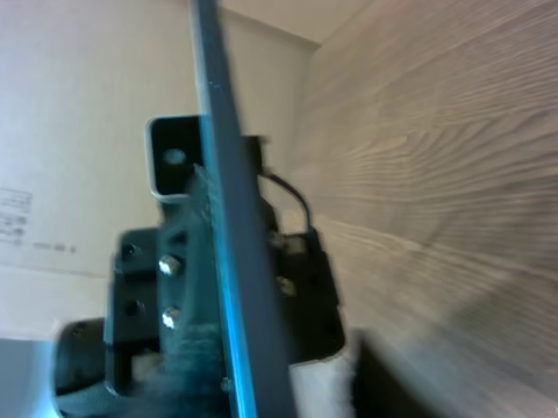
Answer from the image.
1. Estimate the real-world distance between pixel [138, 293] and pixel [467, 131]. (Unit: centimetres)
Roughly 32.4cm.
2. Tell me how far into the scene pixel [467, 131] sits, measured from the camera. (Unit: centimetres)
Roughly 35.2cm.
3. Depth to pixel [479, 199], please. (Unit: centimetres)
Roughly 32.4cm.
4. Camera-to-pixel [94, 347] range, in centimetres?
Roughly 14.4cm.
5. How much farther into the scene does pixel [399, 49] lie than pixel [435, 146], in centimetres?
Roughly 10.5cm.
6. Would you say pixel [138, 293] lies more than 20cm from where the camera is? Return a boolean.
False
